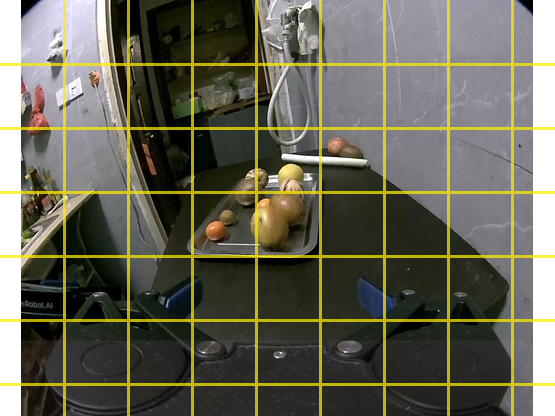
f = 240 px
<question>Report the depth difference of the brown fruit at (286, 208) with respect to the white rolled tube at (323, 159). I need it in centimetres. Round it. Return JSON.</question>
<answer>{"result_cm": -25}</answer>
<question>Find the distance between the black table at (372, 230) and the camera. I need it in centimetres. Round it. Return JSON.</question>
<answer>{"result_cm": 36}</answer>
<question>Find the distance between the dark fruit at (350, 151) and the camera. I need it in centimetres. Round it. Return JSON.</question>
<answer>{"result_cm": 60}</answer>
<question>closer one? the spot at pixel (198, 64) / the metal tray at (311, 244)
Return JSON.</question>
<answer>{"result": "metal tray at (311, 244)"}</answer>
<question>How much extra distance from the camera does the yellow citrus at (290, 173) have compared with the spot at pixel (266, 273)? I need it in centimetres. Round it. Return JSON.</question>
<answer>{"result_cm": 17}</answer>
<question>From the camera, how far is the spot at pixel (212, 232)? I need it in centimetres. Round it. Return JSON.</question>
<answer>{"result_cm": 38}</answer>
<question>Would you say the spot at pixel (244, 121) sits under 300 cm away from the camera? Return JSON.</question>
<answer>{"result": true}</answer>
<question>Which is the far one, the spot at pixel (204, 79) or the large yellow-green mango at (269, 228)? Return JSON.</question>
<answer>{"result": "spot at pixel (204, 79)"}</answer>
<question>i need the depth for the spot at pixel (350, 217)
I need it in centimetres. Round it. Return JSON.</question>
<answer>{"result_cm": 40}</answer>
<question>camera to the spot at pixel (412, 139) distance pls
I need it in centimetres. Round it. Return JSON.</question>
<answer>{"result_cm": 39}</answer>
